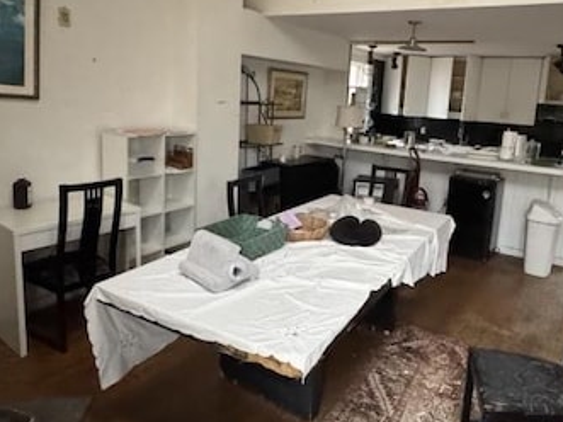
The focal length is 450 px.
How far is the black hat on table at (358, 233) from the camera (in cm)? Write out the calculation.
Opposite edges: (329, 226), (382, 236)
True span: about 27.8 cm
Span in pixels = sqrt((382 - 329)^2 + (236 - 226)^2) = 54 px
Depth = focal length * true span / span in pixels = 450 * 27.8 / 54 = 231.7 cm
